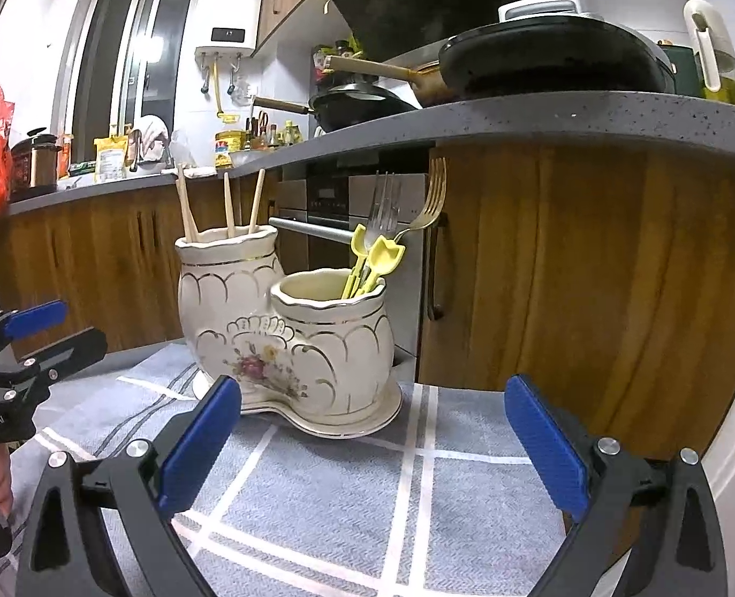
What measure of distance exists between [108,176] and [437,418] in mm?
1834

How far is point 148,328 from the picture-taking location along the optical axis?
1.170 meters

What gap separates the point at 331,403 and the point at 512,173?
0.988 feet

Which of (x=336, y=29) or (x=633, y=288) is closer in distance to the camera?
(x=633, y=288)

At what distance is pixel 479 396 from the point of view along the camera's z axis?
0.945 ft

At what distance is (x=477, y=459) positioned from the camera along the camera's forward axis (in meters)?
0.215

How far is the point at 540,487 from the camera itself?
0.590 feet

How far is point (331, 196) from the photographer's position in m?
0.653

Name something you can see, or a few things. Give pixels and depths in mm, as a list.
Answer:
- cloth (401,499): 185 mm

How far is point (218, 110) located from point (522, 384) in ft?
6.477

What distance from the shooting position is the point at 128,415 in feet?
0.775

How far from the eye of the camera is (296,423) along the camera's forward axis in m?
0.228

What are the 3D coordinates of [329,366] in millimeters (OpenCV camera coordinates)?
(-24, 43, 203)

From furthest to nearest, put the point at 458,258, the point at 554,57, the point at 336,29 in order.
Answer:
the point at 336,29 → the point at 458,258 → the point at 554,57

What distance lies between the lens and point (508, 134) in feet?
0.968

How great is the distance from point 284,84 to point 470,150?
1.585 metres

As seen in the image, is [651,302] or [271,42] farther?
[271,42]

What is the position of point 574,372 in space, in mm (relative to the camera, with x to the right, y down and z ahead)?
(226, 83, 303)
